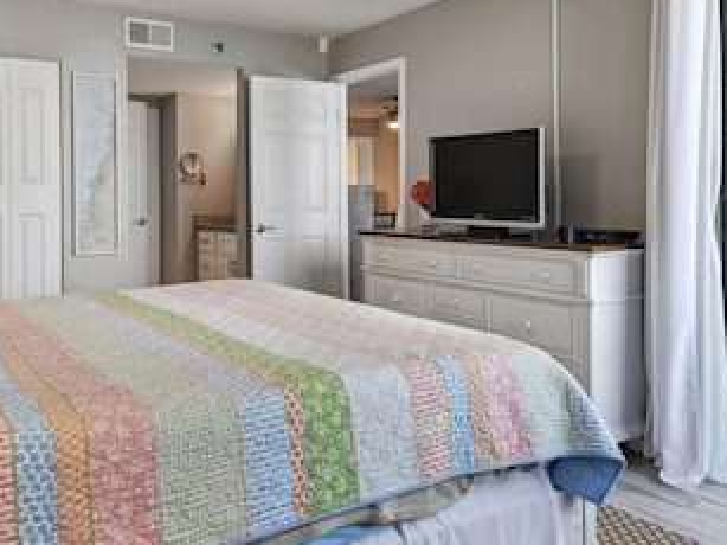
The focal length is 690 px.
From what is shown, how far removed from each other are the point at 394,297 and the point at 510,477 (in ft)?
7.45

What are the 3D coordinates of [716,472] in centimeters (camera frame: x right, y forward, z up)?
(139, 304, -79)

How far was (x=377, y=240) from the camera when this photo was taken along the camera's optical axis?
4.30m

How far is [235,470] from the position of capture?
4.70 ft

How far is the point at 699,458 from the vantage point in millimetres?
3008

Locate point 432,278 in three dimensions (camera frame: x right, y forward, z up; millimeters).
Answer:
(355, 3852, -18)

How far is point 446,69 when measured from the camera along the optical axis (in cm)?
457

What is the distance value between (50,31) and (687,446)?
4168 millimetres

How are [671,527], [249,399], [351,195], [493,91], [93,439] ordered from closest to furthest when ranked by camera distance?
[93,439] < [249,399] < [671,527] < [493,91] < [351,195]

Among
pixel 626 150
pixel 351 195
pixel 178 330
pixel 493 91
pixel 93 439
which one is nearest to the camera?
pixel 93 439

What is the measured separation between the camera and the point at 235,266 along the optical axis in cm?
602

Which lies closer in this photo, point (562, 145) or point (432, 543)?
point (432, 543)

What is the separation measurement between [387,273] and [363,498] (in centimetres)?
262

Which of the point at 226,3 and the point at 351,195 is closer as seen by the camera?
the point at 226,3

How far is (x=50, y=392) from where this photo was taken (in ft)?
4.77

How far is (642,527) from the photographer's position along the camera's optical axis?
8.61 feet

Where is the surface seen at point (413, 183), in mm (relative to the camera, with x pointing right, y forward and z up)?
(328, 4888, 640)

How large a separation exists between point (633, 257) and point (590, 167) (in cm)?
69

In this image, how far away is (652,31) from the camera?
3.06 metres

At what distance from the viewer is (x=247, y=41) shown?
5082 millimetres

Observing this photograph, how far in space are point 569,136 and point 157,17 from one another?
2859 millimetres

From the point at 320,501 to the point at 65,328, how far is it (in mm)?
1087
